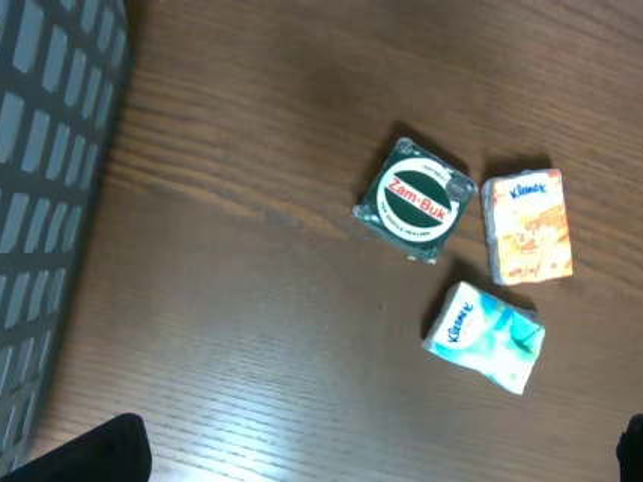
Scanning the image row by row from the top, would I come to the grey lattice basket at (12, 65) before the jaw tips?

Yep.

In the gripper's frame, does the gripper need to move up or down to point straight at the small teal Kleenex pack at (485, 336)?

Down.

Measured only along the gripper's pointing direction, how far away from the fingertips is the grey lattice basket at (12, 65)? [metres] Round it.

0.12 m.

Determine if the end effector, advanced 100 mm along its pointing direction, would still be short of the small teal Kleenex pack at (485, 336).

Yep.

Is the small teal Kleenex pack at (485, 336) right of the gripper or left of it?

Right.

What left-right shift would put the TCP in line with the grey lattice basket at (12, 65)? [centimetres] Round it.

13 cm to the left.

